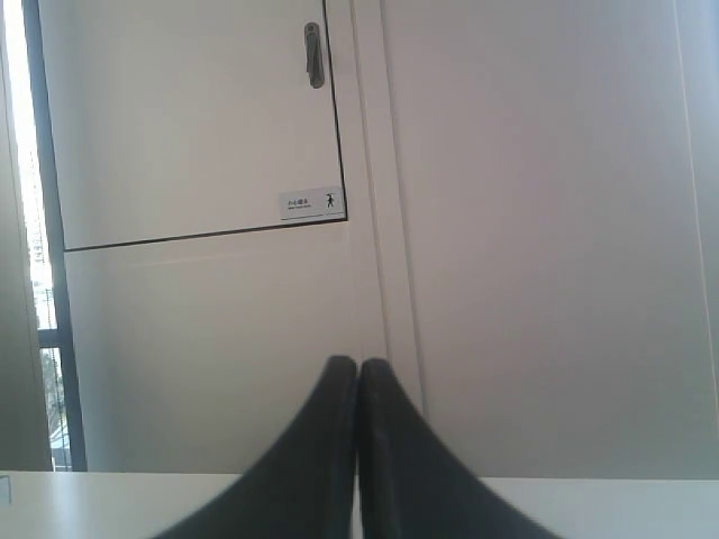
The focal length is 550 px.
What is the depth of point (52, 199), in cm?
130.9
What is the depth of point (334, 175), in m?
1.111
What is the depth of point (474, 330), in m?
1.034
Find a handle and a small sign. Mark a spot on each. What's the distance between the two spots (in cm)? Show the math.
Handle: at (312, 54), depth ≈ 109.2 cm
Small sign: at (311, 202), depth ≈ 113.1 cm
Offset across the image ≈ 28.8 cm
Depth offset = 113.1 - 109.2 = 3.9 cm
Distance = sqrt(offset across the image^2 + depth offset^2) = sqrt(28.8^2 + 3.9^2) = 29.1 cm
